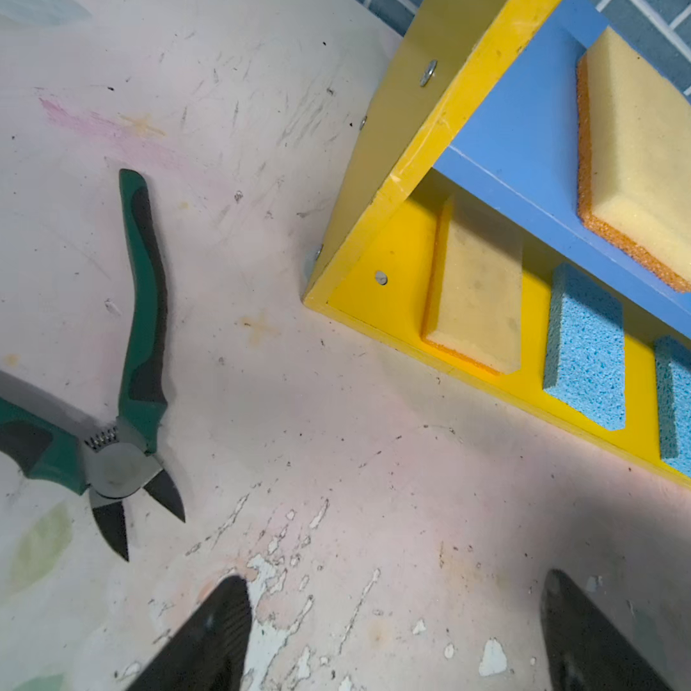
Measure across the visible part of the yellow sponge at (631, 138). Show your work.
Actual span ~ 12.3 cm
Edge pixels: (608, 30), (661, 279)
Span in pixels = sqrt((661 - 608)**2 + (279 - 30)**2) = 255 px
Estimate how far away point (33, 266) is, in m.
0.211
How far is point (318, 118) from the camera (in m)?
0.330
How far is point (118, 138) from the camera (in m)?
0.252
